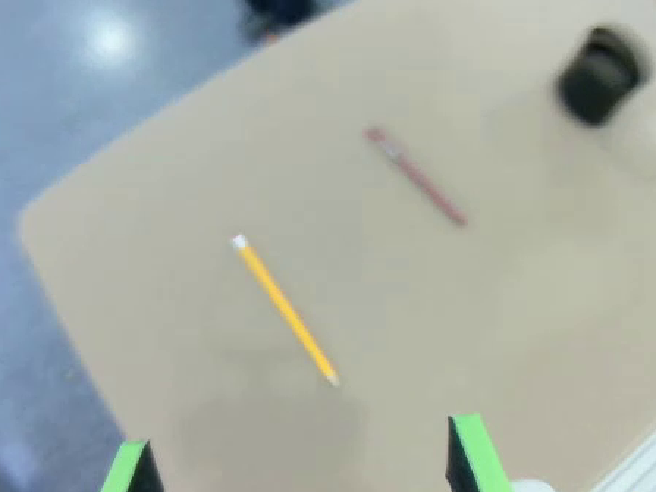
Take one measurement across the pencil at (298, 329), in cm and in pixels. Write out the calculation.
Actual span: about 17.7 cm
Endpoints: (236, 237), (337, 385)
Apparent span = sqrt((337 - 236)^2 + (385 - 237)^2) = 179 px
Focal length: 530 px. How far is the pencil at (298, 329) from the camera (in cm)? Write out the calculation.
Depth = focal length * actual span / apparent span = 530 * 17.7 / 179 = 52.4 cm
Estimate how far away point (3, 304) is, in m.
1.506
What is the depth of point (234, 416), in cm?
50.8
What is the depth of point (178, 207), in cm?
54.4
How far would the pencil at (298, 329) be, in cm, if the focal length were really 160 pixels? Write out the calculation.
Depth = focal length * actual span / apparent span = 160 * 17.7 / 179 = 15.8 cm
